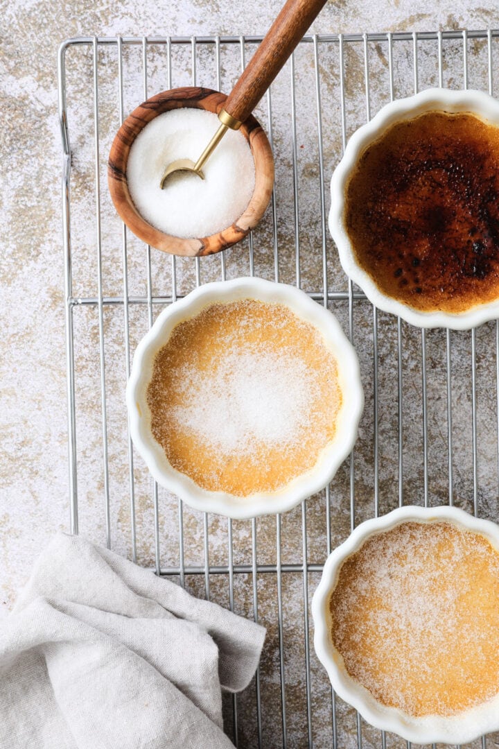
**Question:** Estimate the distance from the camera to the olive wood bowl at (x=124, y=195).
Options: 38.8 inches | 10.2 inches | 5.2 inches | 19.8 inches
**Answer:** 19.8 inches

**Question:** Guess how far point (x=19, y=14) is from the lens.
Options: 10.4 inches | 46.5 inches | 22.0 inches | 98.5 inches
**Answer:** 22.0 inches

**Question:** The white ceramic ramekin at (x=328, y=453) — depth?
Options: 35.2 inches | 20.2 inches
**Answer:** 20.2 inches

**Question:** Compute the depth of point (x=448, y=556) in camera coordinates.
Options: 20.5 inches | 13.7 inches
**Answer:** 20.5 inches

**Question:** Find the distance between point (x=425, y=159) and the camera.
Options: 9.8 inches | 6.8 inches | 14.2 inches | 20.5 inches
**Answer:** 20.5 inches

